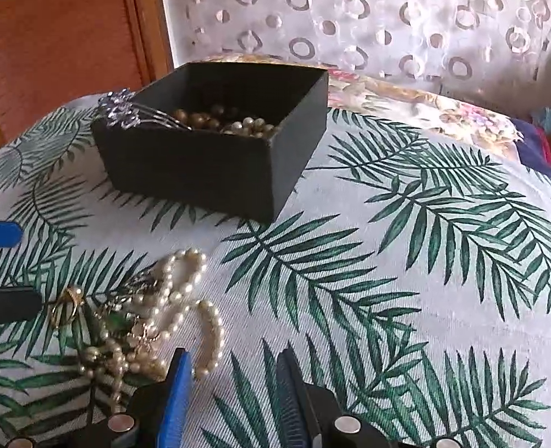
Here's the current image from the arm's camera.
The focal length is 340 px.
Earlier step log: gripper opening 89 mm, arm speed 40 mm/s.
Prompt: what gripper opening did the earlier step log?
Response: 89 mm

Prompt: What is the direct line distance between the spot at pixel (458, 68) and the black open box at (214, 147) (metres)? Leave out the unit.
Response: 1.986

Prompt: Which is closer to where the photo was taken from, the leaf-print cloth at (428, 290) or the spot at pixel (170, 409)?
Response: spot at pixel (170, 409)

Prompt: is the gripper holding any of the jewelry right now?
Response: No, the jaws are open with nothing between them.

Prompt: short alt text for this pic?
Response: Jewelry pile and open box on a leaf-print cloth

Prompt: Say whether the spot at pixel (511, 309) sits closer to the lens than the point at (417, 109) does.
Response: Yep.

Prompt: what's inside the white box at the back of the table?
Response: The box is black, not white, and it has brown and pale beads in it.

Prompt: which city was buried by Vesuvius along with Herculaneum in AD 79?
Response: Pompeii

